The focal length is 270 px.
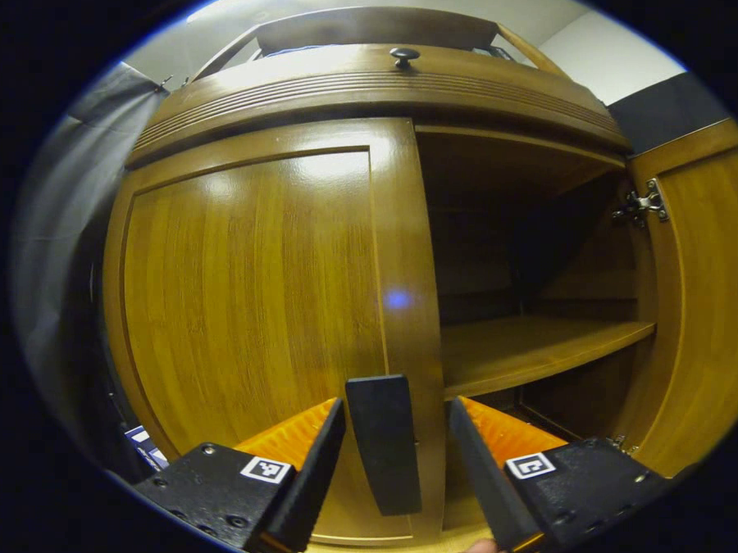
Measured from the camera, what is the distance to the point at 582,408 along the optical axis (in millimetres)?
273

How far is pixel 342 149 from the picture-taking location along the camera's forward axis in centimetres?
15.5

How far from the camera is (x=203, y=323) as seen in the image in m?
0.142

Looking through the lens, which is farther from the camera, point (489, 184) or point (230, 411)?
point (489, 184)

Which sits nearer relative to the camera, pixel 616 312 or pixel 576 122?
pixel 576 122

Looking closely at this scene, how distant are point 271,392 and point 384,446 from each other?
7.8cm

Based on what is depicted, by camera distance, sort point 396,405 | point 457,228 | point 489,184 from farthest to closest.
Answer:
point 457,228 → point 489,184 → point 396,405

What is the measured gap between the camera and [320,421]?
0.106m

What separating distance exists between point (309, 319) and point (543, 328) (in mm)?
303

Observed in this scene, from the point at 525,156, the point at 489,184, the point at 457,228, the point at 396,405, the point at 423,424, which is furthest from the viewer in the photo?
the point at 457,228

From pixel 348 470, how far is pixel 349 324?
124 mm

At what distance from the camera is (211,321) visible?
14.2 centimetres

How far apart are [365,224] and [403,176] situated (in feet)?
0.138

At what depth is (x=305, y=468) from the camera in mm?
66

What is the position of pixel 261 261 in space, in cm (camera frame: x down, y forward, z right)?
(-1.0, 14.6, -6.4)

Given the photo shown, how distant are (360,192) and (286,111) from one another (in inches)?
3.79

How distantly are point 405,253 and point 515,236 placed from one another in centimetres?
41.7

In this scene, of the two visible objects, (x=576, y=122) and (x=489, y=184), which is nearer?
(x=576, y=122)

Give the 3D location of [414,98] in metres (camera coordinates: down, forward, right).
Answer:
(-0.147, 0.147, 0.029)

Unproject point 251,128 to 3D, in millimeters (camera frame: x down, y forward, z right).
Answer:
(-127, 155, -93)

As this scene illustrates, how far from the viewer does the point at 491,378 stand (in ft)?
0.534

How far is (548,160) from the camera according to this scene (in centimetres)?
19.4

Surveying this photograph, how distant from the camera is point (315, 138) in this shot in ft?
0.501
